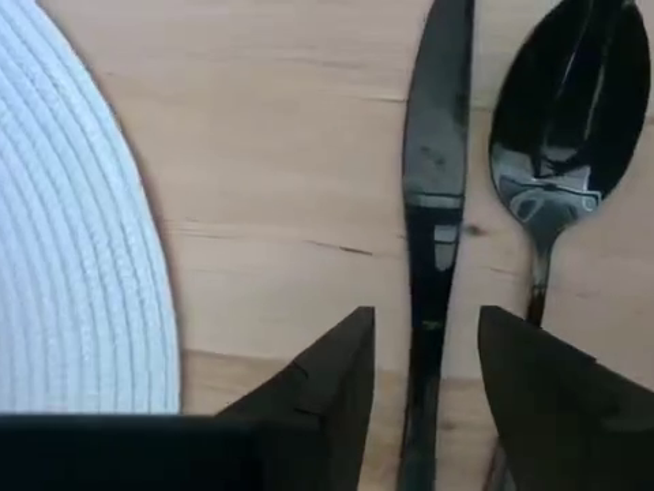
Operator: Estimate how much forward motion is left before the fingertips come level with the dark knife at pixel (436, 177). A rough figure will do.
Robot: 4 cm
